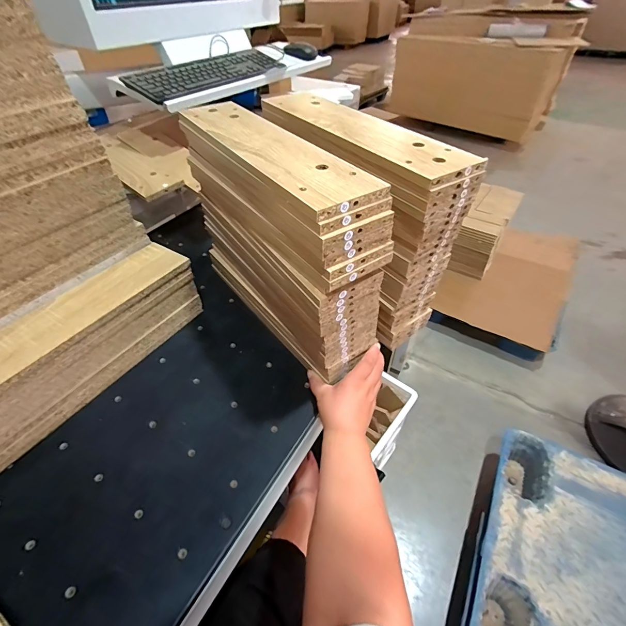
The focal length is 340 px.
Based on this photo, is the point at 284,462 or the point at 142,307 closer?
the point at 284,462

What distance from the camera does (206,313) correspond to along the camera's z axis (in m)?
0.62

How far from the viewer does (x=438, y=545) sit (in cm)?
115.6

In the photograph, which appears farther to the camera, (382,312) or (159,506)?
(382,312)

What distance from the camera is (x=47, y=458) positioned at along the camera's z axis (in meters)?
0.44

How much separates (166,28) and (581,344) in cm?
201.5

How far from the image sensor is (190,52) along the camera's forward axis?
933 mm

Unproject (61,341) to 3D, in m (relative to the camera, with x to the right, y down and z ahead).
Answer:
(-0.325, 0.036, 0.440)

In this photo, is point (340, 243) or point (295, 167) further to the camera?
point (295, 167)

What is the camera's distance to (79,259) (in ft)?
1.68

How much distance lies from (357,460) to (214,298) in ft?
1.33

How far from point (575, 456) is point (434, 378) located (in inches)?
21.11

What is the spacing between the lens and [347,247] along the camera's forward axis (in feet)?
1.12

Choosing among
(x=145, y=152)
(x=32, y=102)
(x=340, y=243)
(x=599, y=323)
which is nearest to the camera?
(x=340, y=243)

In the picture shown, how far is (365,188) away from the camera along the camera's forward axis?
1.094 ft

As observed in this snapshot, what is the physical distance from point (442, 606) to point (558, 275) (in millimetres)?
1375

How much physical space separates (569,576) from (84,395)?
1.27 m

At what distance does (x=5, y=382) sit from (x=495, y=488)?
4.118 feet

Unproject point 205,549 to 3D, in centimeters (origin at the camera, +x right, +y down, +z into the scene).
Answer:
(-11.7, 25.9, 37.3)

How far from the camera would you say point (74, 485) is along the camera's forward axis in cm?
41.8

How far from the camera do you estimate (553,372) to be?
1.54 metres

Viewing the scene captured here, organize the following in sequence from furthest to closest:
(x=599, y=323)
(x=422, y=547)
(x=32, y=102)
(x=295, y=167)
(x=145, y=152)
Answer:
(x=599, y=323)
(x=422, y=547)
(x=145, y=152)
(x=32, y=102)
(x=295, y=167)

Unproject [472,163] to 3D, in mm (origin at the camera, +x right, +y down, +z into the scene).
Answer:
(174, -163, 372)
